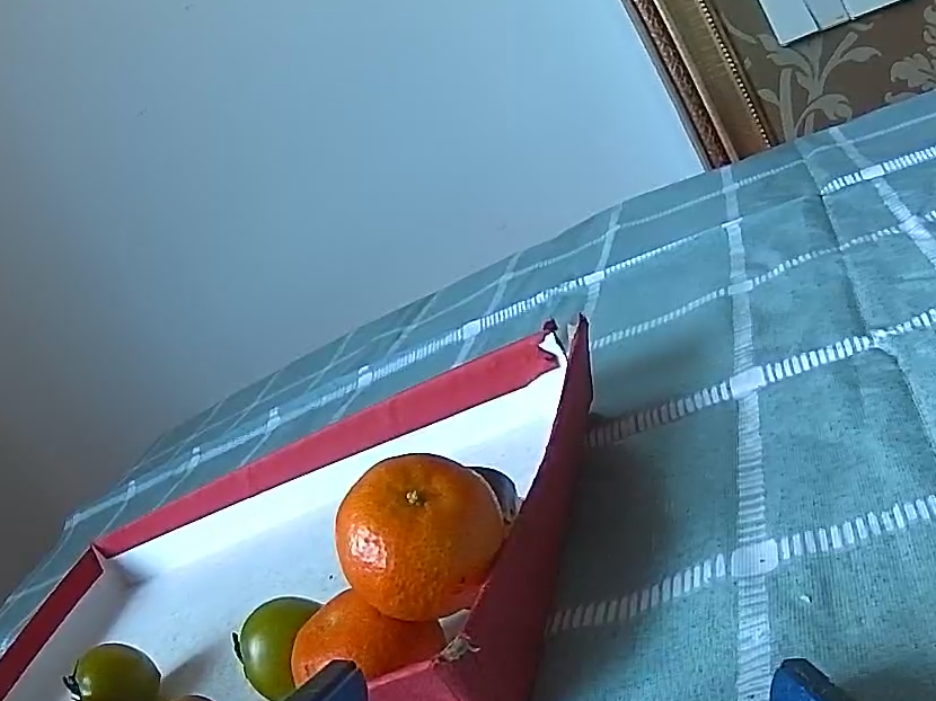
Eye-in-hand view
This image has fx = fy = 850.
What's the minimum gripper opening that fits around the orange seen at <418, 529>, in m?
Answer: I'd put it at 0.041 m.
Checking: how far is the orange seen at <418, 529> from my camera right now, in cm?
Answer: 20.5 cm from the camera.
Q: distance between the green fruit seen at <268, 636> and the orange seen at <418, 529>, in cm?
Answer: ~7.9 cm
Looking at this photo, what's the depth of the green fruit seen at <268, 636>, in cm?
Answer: It's roughly 24.7 cm from the lens.
